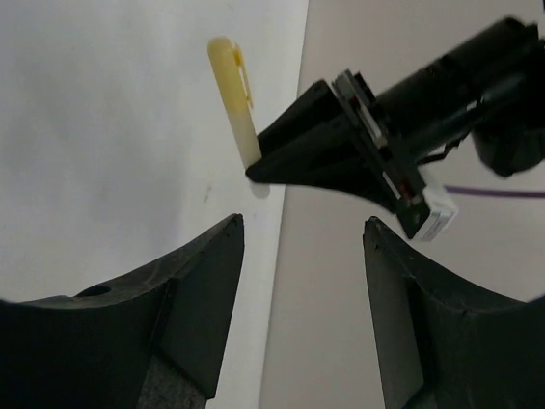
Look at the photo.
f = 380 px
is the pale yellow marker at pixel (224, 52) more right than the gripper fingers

no

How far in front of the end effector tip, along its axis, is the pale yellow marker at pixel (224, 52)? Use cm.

about 10.2cm

